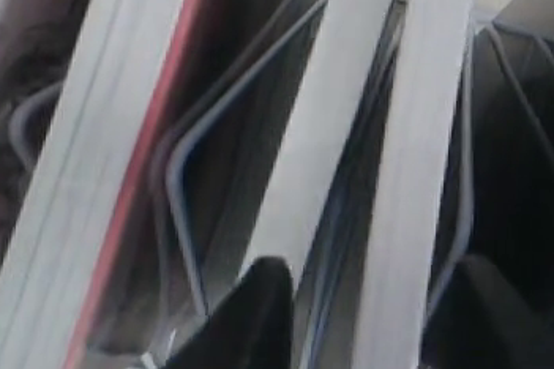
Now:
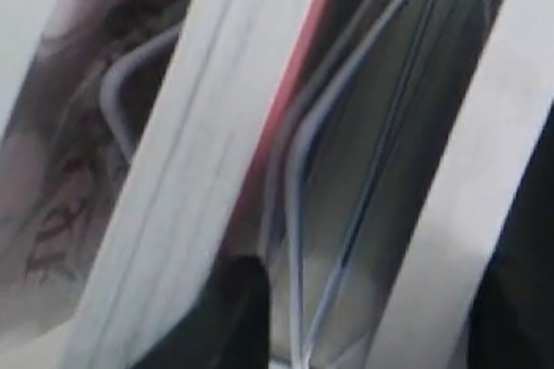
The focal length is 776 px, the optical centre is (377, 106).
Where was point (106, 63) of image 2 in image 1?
[13, 105]
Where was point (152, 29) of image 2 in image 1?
[53, 75]
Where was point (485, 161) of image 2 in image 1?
[299, 155]
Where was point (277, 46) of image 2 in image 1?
[143, 80]
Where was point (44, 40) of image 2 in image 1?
out of view
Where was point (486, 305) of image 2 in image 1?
on the gripper
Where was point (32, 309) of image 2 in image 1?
out of view
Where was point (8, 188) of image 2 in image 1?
out of view
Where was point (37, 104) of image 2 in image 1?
out of view
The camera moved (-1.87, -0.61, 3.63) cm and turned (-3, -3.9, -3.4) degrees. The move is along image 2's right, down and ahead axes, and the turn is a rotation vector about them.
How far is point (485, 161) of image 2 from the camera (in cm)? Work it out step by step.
Match in image 1: (299, 155)
Lens distortion: small
Corrected for the turn = (299, 155) rotated by (3, 3.9, 3.4) degrees = (351, 111)
Parallax in x = 351 - 485 = -134 px
Pixels from centre = 351 - 377 = -26 px
Depth = (focal length * move right - pixels from centre * move ahead) / parallax = (776 * (-1.87) - (-26) * 3.63) / (-134) = (-1451.12 - (-94.38)) / (-134) = -1356.74 / (-134) = 10.1 cm
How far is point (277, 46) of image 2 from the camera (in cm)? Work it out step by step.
Match in image 1: (143, 80)
Lens distortion: small
Corrected for the turn = (143, 80) rotated by (3, 3.9, 3.4) degrees = (202, 28)
Parallax in x = 202 - 277 = -75 px
Pixels from centre = 202 - 377 = -175 px
Depth = (focal length * move right - pixels from centre * move ahead) / parallax = (776 * (-1.87) - (-175) * 3.63) / (-75) = (-1451.12 - (-635.25)) / (-75) = -815.87 / (-75) = 10.9 cm
